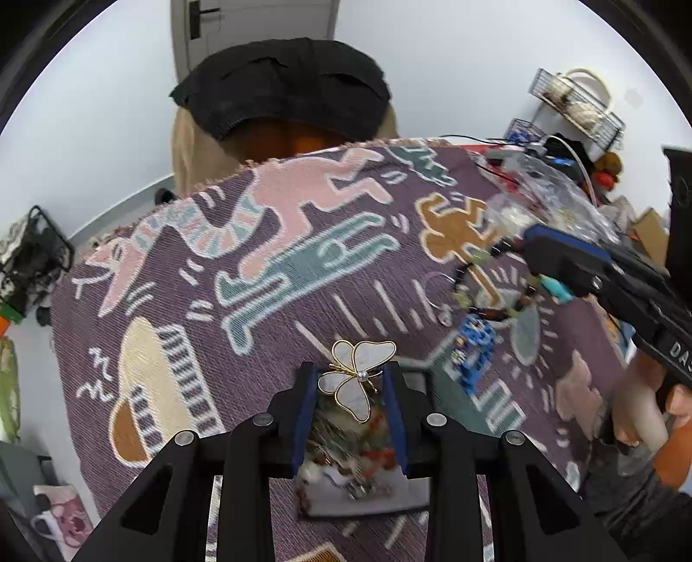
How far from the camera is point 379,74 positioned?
1.539 ft

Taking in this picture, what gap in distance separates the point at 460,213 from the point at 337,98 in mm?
364

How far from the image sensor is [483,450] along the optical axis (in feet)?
0.21

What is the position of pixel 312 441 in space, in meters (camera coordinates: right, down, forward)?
(-0.028, 0.112, 0.190)

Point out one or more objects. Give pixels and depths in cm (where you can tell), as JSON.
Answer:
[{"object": "blanket", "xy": [216, 346], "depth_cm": 23.3}, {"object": "butterfly brooch", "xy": [357, 378]}, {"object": "strand", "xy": [498, 298]}, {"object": "tray", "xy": [368, 497], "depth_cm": 18.9}]

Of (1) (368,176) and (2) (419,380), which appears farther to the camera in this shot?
(1) (368,176)

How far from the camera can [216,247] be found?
0.925 feet

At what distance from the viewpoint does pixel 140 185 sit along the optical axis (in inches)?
44.08

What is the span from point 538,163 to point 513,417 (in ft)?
1.39

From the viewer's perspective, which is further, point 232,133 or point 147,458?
point 232,133

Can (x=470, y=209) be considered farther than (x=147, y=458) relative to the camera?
Yes

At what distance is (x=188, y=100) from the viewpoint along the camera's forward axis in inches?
12.27

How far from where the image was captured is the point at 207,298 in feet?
0.83

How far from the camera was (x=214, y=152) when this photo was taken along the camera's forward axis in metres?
0.39

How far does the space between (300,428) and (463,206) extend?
0.40 meters

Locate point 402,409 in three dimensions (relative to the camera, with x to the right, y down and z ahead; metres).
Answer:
(0.019, 0.037, 0.085)

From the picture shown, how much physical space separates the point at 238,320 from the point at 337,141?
48.8cm

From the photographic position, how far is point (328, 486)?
0.19 metres
